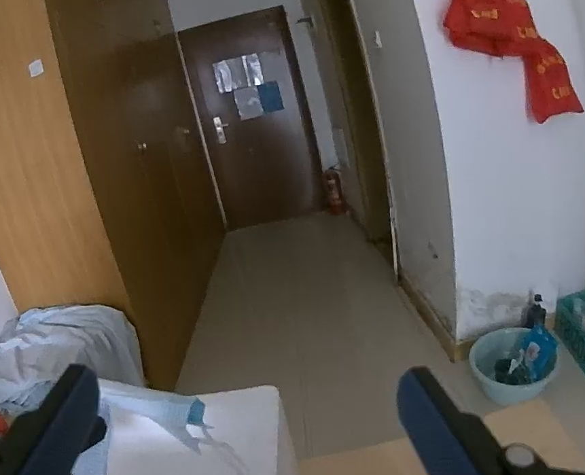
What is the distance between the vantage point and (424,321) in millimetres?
1964

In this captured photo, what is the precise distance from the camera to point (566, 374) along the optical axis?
1.302 meters

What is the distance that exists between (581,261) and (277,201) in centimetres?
293.0

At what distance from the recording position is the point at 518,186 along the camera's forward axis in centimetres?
138.3

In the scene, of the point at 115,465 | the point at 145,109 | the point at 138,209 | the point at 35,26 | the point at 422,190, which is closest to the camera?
the point at 115,465

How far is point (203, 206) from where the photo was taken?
329.1cm

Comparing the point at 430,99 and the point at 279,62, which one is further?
the point at 279,62

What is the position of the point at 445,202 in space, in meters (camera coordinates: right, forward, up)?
(0.558, 1.445, 0.130)

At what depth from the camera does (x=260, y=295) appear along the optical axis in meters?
2.626

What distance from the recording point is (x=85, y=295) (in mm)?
1563

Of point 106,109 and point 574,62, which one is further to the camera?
point 106,109

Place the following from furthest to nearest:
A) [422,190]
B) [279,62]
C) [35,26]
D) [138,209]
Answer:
[279,62], [138,209], [422,190], [35,26]

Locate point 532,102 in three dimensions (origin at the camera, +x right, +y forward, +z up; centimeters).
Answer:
(86.4, 125.4, 48.0)

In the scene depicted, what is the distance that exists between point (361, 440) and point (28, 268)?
1510mm

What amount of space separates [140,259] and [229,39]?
2.629 m

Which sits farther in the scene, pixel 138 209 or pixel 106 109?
pixel 138 209

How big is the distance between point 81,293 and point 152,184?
80.2 cm

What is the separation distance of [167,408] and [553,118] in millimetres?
1623

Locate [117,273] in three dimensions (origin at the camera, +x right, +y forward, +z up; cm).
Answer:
(-68.9, 154.0, -14.0)

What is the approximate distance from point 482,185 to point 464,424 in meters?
1.468

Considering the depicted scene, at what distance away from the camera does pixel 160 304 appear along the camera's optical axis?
1.918 m

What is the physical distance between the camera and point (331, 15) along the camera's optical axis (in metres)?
2.463

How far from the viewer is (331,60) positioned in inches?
112.25
